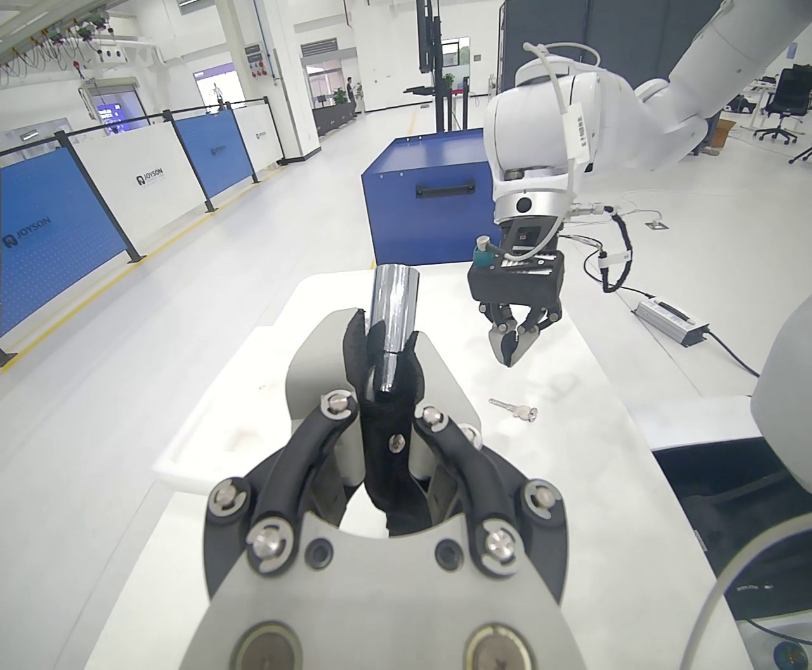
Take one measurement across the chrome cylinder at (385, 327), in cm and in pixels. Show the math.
True size: about 1.8 cm
Endpoints: (370, 326), (413, 330)
Apparent size = sqrt((413 - 370)^2 + (330 - 326)^2) = 43 px
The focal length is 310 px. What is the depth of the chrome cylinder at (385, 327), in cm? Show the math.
Distance = focal length * true size / apparent size = 310 * 1.8 / 43 = 13.0 cm
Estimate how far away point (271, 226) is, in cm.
321.4
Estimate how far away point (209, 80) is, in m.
5.312
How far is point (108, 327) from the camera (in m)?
2.057
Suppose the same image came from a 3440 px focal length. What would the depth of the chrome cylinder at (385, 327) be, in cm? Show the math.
Distance = focal length * true size / apparent size = 3440 * 1.8 / 43 = 144.0 cm
